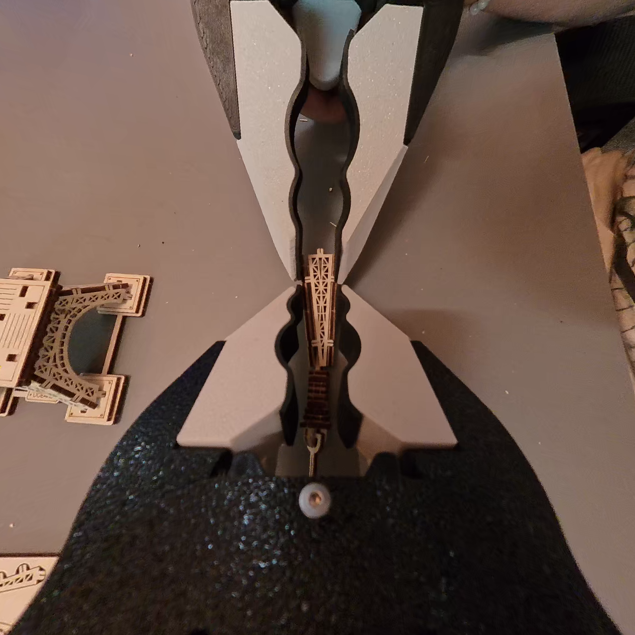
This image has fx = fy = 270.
(1) the depth at the surface at (430, 297), in centimetres?
Solution: Depth: 15.5 cm.
(2) Can you tell how far the surface at (26, 550) is from the camera, in centimetres?
Solution: Close to 12.9 cm.
(3) Depth reading at the surface at (303, 55), in centimetres?
Solution: Estimated at 9.7 cm.
(4) Estimate, in the real 3D scene, the distance from the surface at (430, 297) to the surface at (112, 84). In centimetres, please.
Solution: I'd say 27.9 cm.
